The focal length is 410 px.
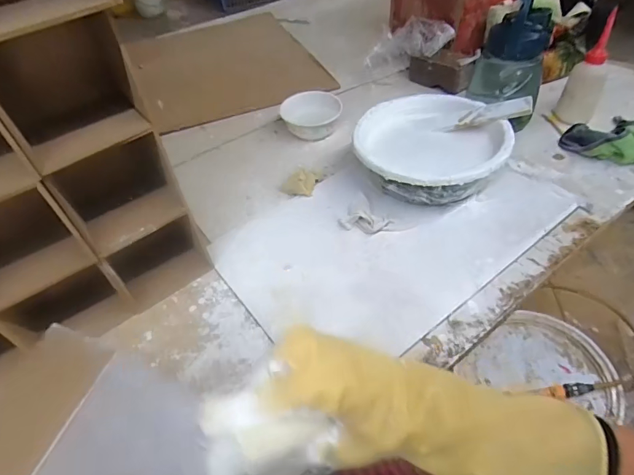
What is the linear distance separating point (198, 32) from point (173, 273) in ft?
2.636

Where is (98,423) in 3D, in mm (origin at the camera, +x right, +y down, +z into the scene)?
(-116, 99, 219)

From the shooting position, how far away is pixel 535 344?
2.819 feet

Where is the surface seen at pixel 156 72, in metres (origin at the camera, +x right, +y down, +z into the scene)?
(-0.379, -0.391, 0.974)

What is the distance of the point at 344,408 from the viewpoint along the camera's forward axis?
0.849 ft

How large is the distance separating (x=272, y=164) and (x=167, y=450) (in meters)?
0.545

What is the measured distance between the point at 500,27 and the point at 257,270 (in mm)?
528

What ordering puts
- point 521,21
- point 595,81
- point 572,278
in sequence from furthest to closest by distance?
1. point 572,278
2. point 595,81
3. point 521,21

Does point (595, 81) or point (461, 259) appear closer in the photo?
point (461, 259)

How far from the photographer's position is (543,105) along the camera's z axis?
0.788m

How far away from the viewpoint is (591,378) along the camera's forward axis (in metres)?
0.790

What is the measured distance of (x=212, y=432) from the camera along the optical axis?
0.259 metres

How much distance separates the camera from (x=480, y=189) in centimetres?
61.1

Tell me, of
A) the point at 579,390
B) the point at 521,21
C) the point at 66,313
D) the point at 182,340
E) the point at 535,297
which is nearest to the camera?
the point at 182,340

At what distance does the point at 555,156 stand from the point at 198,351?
0.620 meters

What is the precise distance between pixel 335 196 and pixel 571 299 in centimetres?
95.0

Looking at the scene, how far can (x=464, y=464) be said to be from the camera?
279mm

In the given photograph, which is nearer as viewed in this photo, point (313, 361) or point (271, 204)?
point (313, 361)

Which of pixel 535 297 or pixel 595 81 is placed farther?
pixel 535 297

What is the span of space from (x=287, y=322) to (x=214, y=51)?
0.829 meters

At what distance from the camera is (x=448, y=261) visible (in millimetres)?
531

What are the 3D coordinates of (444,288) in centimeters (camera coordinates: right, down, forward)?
(15.7, 6.3, 50.7)

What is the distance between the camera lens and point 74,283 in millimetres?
563
